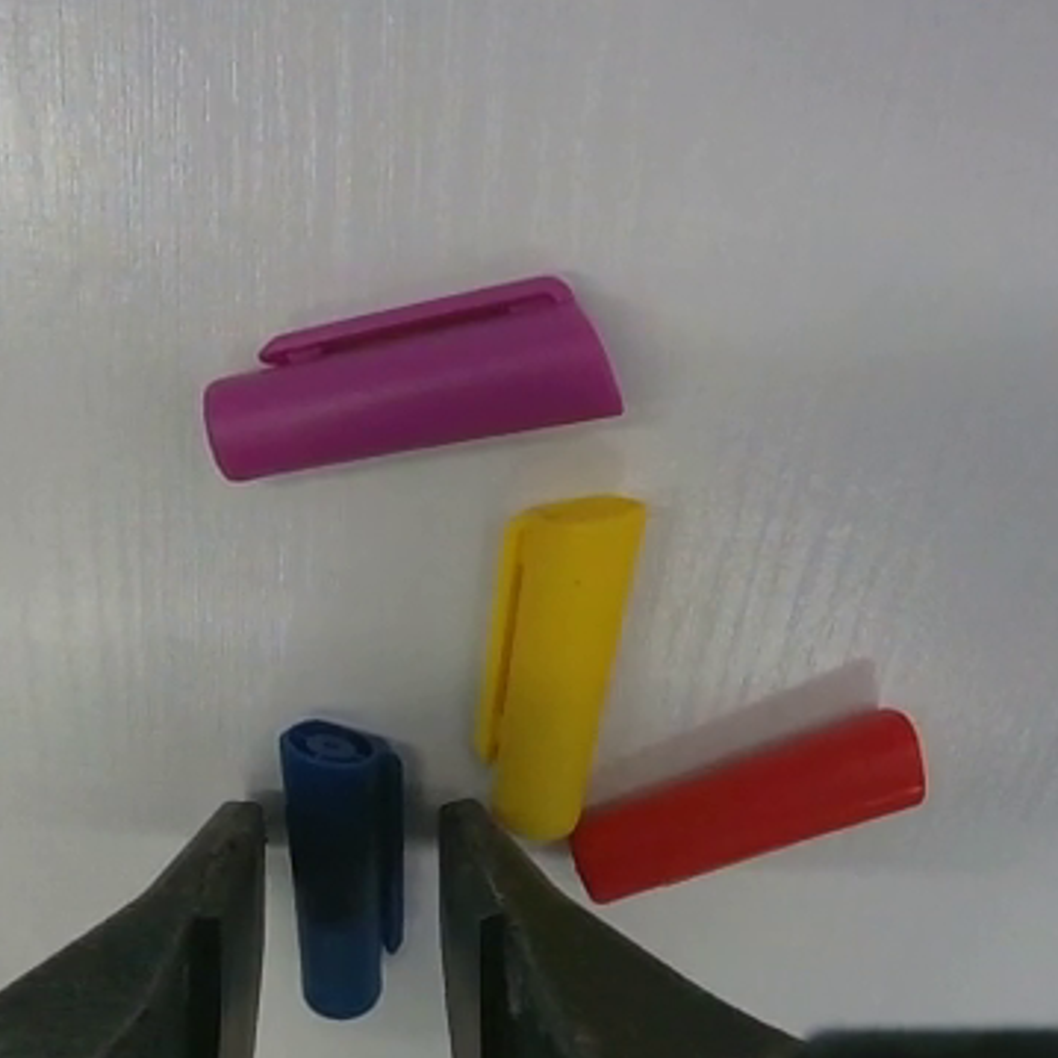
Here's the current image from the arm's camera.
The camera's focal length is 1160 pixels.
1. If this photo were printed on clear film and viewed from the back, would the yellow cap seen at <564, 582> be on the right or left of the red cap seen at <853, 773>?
right
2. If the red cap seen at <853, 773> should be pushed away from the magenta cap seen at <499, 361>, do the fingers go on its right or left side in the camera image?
left
